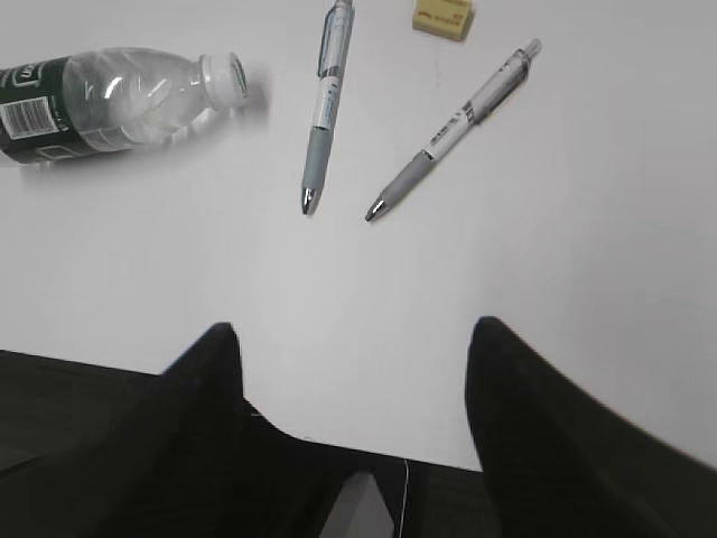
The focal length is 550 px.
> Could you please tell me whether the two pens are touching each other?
No, the two pens are not touching each other.
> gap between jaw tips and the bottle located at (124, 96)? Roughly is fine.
27cm
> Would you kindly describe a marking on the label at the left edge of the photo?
The label has a barcode of dark lines on a white background.
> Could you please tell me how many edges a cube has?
A cube has twelve edges.
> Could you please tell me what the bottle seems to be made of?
Clear plastic
